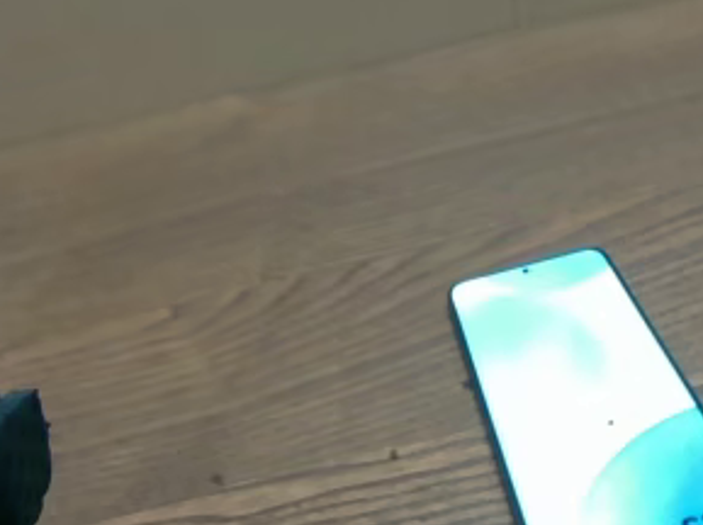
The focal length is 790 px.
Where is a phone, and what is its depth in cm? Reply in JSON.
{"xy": [640, 511], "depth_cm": 24.9}
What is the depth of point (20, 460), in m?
0.092
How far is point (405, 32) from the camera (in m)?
0.623
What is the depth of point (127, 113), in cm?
62.3
